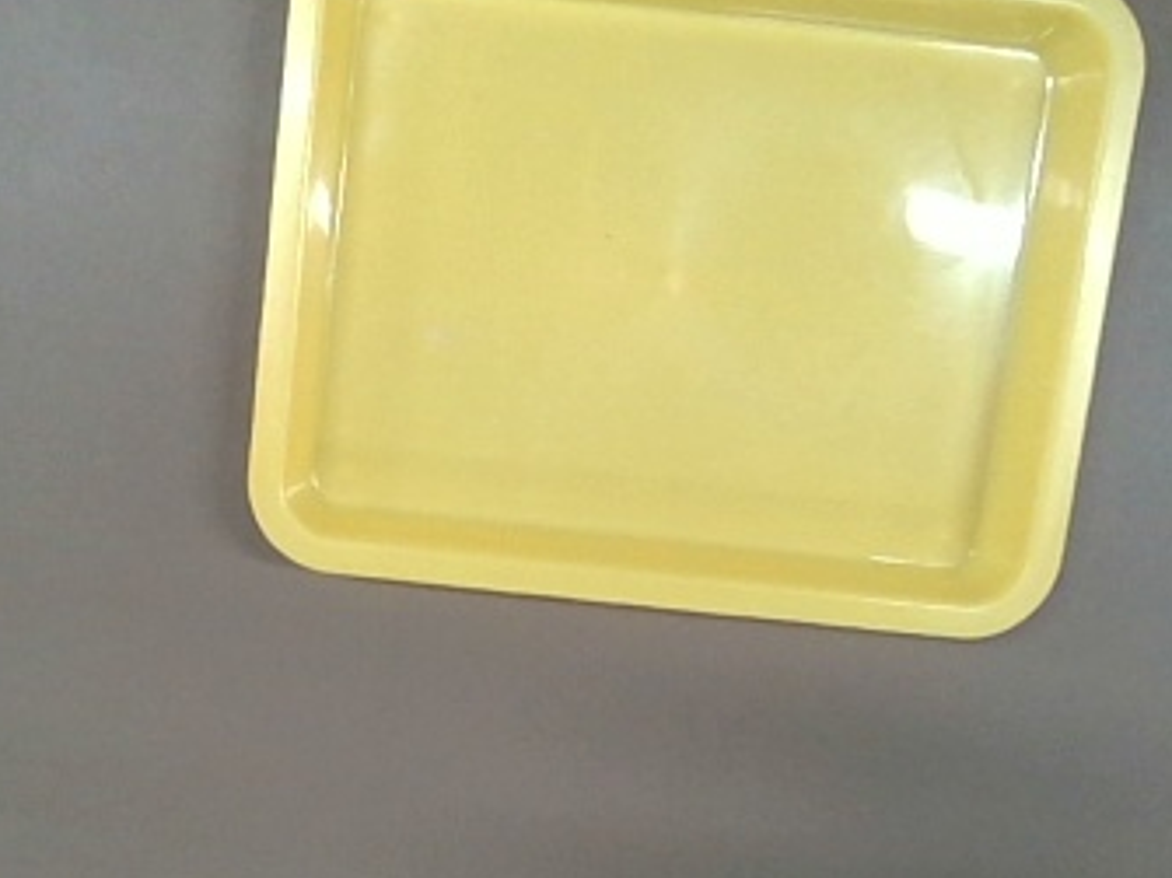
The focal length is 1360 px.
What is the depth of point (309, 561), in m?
0.556
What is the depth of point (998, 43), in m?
0.546
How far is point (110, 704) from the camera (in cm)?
58.9
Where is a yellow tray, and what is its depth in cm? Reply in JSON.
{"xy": [694, 246], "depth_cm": 56.0}
